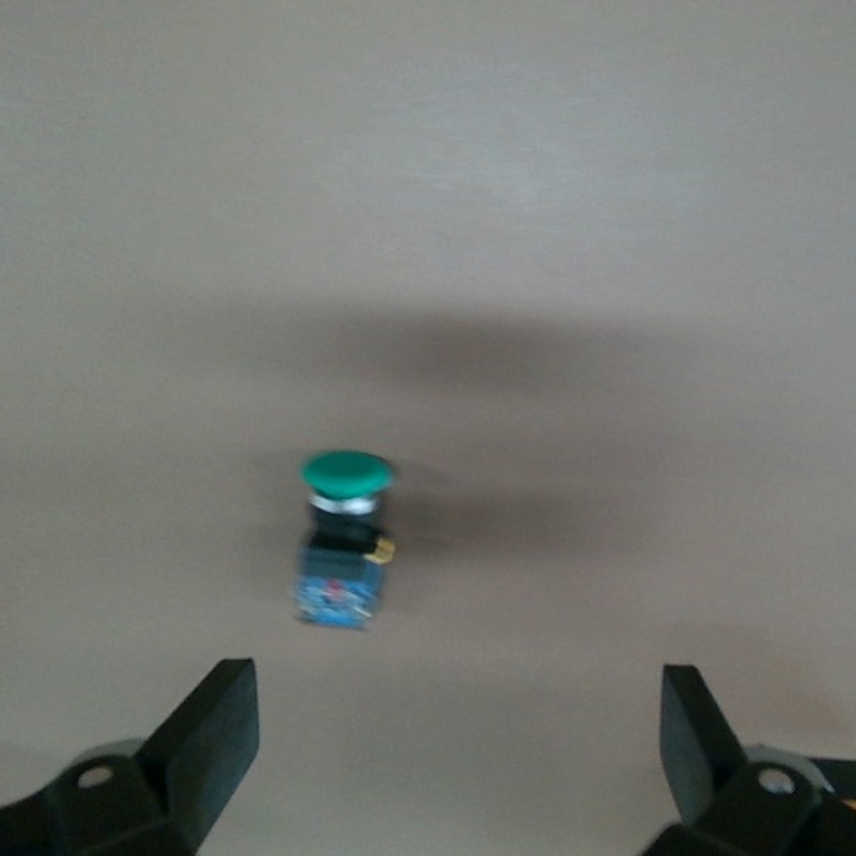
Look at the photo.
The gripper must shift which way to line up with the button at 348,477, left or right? left
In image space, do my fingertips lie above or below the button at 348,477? below
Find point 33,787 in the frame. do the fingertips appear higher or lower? higher
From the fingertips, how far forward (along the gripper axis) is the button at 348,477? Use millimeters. 150
